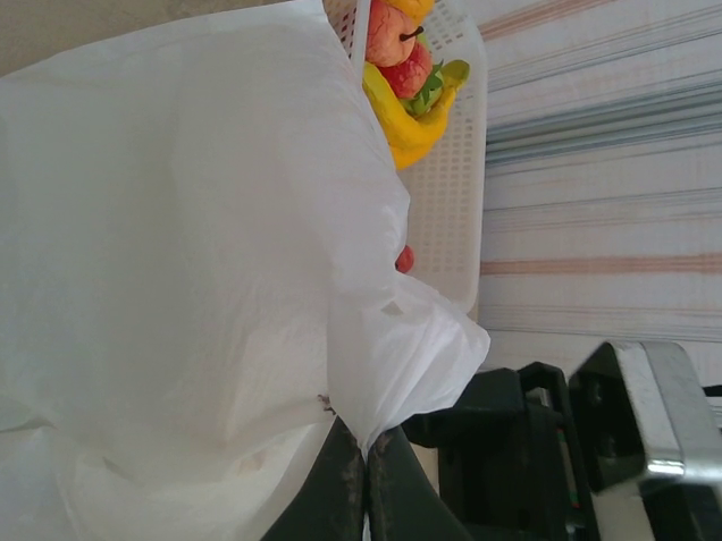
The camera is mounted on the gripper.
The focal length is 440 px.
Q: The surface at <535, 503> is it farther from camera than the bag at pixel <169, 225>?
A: nope
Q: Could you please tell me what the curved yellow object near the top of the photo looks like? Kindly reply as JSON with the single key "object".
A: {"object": "banana"}
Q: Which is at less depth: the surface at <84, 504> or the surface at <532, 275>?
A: the surface at <84, 504>
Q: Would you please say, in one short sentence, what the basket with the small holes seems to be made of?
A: It seems to be made of plastic.
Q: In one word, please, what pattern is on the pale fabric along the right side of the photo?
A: Striped
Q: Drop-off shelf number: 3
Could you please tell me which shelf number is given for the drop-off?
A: The drop-off shelf number is 3.
